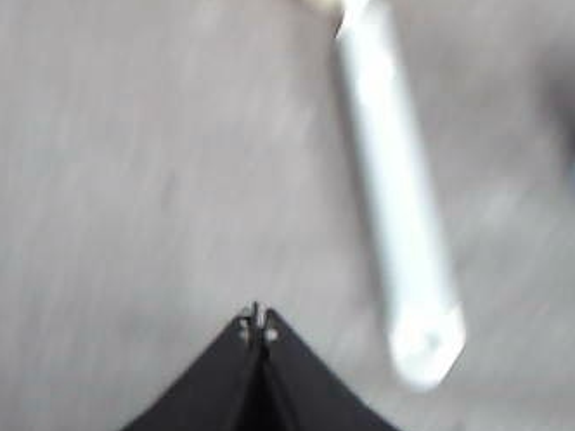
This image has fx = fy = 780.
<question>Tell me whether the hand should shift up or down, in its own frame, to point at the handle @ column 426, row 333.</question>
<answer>Move down.</answer>
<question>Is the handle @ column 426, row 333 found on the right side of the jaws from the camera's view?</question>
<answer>yes</answer>
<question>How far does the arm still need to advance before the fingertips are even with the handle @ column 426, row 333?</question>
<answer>That'd be 11.3 cm.</answer>
